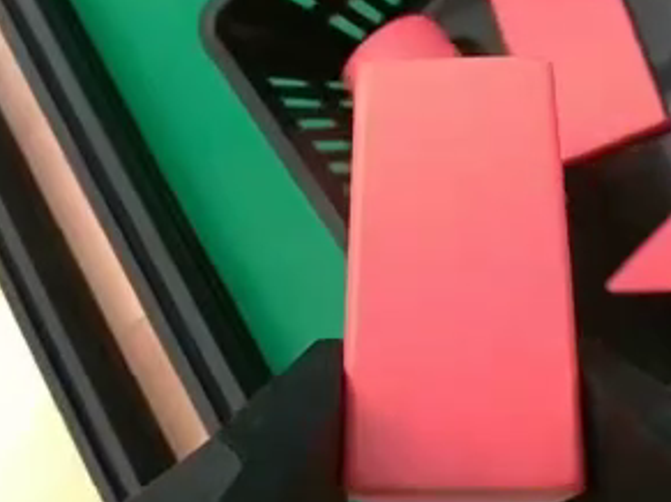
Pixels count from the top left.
the point at (582, 21) further from lens than the pink-red bar block seen at (464, 261)
Write 1 for yes and 0 for no.
1
am i right that the point at (252, 242) is further from camera than the point at (208, 44)
Write 1 for yes and 0 for no.
1
Please tell me the depth of the point at (40, 173) as seen from the camera. Answer in a sentence.
The point at (40, 173) has a depth from the camera of 281 mm.
The point at (593, 120) — depth? Tell me briefly.
The point at (593, 120) sits 153 mm from the camera.
From this vantage point, how far off is the point at (441, 231)? Answer in a sentence.
From where the picture was taken, the point at (441, 231) is about 99 mm away.
Compute the depth of the point at (499, 93) in camera coordinates. Answer in a sentence.
The camera's distance to the point at (499, 93) comes out to 106 mm.
